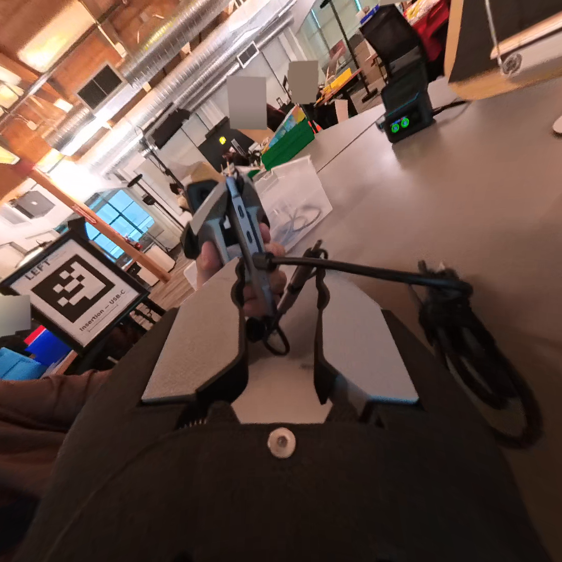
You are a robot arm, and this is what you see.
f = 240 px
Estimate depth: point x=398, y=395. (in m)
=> 0.063
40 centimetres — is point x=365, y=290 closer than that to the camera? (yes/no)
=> yes
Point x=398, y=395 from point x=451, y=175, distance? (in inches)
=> 12.9
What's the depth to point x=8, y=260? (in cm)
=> 410.4
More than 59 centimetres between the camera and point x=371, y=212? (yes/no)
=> no
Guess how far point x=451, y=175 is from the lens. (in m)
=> 0.289
